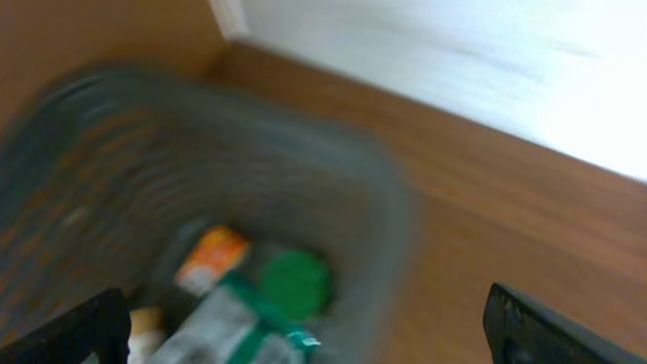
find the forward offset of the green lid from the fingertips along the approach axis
around 229 mm
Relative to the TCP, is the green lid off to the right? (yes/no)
no
